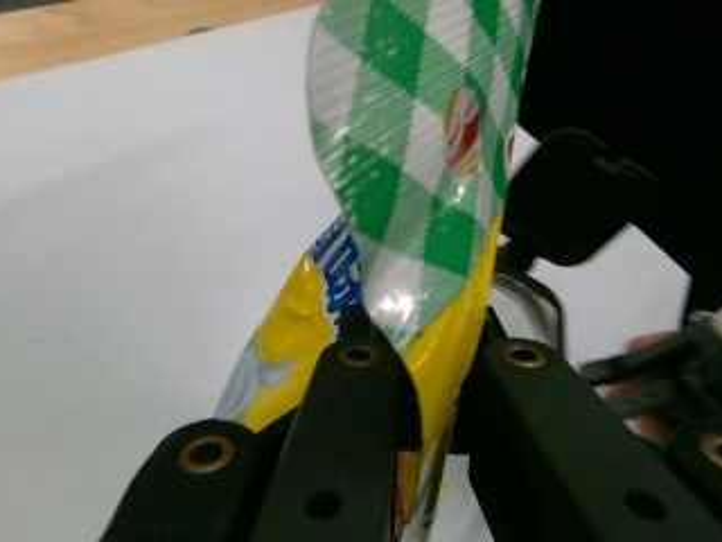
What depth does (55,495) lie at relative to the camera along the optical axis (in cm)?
21.0

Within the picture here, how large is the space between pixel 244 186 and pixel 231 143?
4.1 centimetres

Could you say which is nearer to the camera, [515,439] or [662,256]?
[515,439]

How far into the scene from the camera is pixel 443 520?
280 mm

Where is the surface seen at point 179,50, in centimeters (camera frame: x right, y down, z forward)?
(-14.8, -17.9, 39.6)

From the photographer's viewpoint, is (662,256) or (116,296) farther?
(662,256)

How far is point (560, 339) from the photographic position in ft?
0.922

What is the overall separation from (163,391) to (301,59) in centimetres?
33.4

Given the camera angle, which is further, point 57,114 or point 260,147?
point 260,147

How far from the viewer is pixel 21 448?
0.701 feet

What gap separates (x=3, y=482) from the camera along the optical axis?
20.5cm

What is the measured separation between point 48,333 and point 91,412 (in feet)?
0.153

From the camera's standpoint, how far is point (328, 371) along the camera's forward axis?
7.3 cm

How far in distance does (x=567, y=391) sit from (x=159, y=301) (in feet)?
0.833

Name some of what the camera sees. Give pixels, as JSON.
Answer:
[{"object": "pouch", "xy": [414, 170]}]

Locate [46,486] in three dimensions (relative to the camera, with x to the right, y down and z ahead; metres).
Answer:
(-0.136, 0.093, 0.210)

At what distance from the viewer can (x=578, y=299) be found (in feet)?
1.456

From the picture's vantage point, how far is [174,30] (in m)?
0.436
